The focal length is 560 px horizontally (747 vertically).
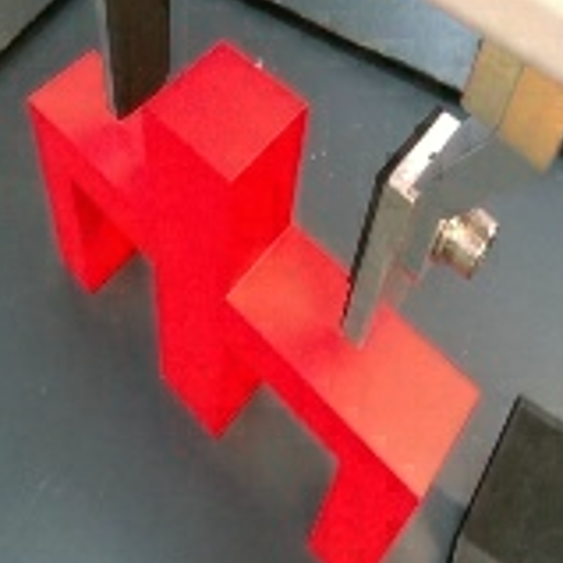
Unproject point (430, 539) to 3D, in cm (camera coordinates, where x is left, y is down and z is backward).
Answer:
(-5.1, 6.8, -20.1)

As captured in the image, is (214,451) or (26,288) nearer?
(214,451)

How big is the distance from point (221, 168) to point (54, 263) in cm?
13.5

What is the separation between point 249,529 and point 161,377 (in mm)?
56

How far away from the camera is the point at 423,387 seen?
14.9 cm

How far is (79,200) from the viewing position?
20.0cm

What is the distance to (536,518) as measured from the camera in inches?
7.44

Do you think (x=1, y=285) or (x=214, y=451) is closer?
(x=214, y=451)

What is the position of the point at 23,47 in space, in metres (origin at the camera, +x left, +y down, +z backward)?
(0.147, -0.100, -0.300)

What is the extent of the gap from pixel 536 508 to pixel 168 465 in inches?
4.85

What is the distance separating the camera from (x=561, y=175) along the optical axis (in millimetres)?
300

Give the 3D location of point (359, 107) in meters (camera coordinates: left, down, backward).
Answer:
(-0.041, -0.070, -0.307)

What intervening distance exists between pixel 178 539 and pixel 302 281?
83 mm

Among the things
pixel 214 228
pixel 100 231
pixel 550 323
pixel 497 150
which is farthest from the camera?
pixel 550 323

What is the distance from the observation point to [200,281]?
0.525ft

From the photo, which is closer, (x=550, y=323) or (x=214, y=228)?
(x=214, y=228)

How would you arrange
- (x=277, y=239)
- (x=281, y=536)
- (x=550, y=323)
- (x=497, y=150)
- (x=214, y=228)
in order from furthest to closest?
1. (x=550, y=323)
2. (x=281, y=536)
3. (x=277, y=239)
4. (x=214, y=228)
5. (x=497, y=150)

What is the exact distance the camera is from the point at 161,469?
198 mm

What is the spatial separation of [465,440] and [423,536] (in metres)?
0.04

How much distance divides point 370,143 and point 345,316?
0.529 feet

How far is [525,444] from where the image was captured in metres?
0.19

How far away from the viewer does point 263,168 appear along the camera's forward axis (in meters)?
0.14

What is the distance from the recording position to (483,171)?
0.11 meters
